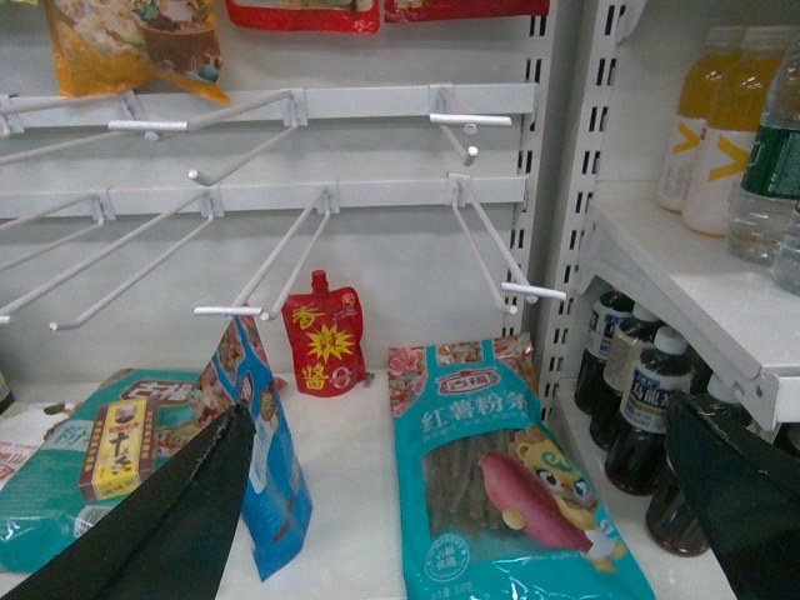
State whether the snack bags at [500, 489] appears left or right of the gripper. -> Right
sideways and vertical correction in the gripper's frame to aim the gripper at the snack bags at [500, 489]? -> 3.1 inches right, 12.3 inches down
